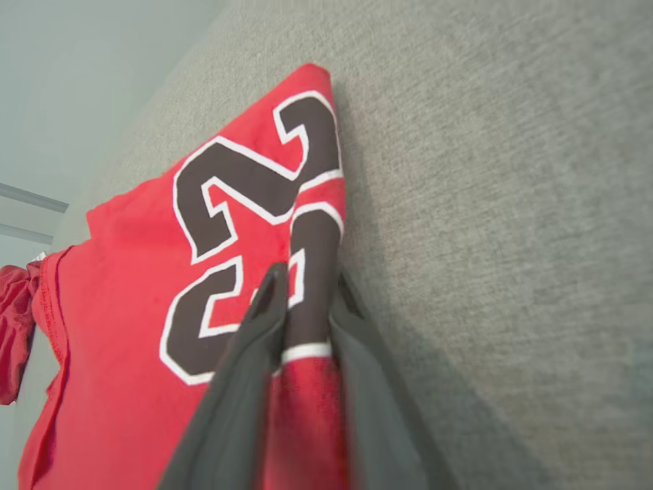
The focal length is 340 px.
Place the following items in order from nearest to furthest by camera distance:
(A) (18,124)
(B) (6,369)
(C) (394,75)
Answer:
1. (C) (394,75)
2. (B) (6,369)
3. (A) (18,124)

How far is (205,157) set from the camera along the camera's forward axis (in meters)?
0.131

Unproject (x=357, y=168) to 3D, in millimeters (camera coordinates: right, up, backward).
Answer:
(11, 27, -122)

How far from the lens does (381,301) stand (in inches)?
4.12

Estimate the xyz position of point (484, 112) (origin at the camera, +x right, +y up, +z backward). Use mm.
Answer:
(45, 38, -99)

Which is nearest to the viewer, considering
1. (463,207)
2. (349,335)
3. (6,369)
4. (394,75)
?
(349,335)

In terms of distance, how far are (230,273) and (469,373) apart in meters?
0.077

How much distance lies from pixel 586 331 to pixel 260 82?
0.176 m

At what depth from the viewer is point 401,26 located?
0.415 feet

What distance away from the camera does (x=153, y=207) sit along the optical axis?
14.4 centimetres

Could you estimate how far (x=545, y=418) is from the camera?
0.076 m

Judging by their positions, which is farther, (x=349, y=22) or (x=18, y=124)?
(x=18, y=124)

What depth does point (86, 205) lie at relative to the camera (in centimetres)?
38.1

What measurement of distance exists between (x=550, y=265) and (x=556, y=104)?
0.041 metres

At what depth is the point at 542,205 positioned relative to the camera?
0.085 metres

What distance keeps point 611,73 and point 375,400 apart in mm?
93

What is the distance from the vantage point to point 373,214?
113mm

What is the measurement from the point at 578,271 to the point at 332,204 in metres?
0.060

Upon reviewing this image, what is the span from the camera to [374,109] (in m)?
0.124

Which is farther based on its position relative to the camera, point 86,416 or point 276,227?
point 86,416

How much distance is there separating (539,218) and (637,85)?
3.6cm

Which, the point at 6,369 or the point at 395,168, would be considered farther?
the point at 6,369

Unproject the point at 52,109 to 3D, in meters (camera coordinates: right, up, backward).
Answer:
(-0.617, 0.307, -0.683)
